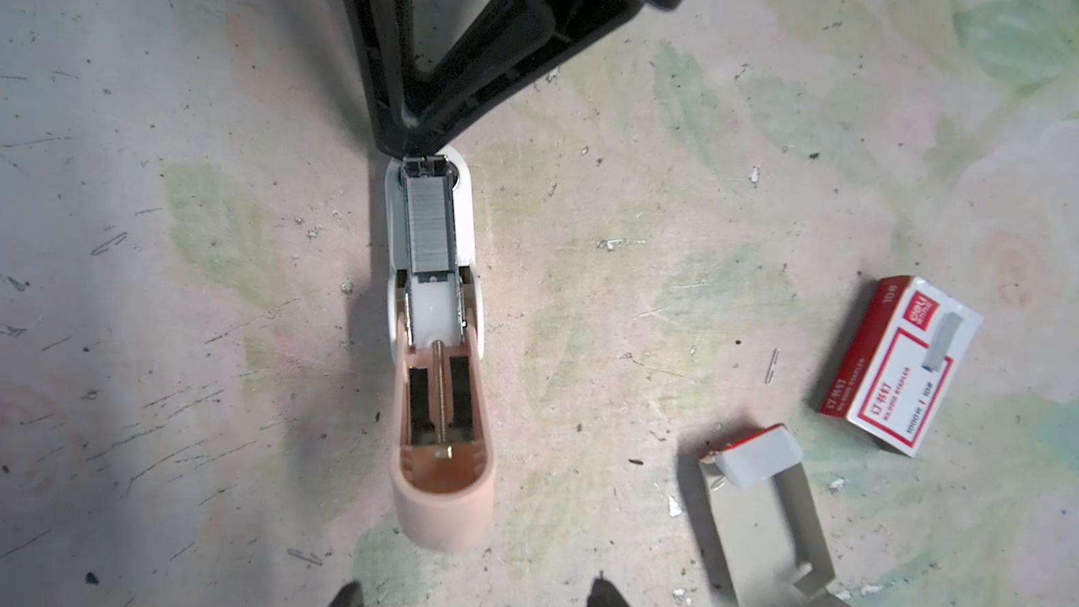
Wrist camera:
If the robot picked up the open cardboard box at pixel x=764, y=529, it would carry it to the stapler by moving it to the left in the frame.
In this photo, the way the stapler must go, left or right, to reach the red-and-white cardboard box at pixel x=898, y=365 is right.
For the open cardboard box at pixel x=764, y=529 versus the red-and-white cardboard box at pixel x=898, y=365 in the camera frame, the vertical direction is down.
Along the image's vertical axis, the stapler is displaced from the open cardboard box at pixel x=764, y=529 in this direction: up.
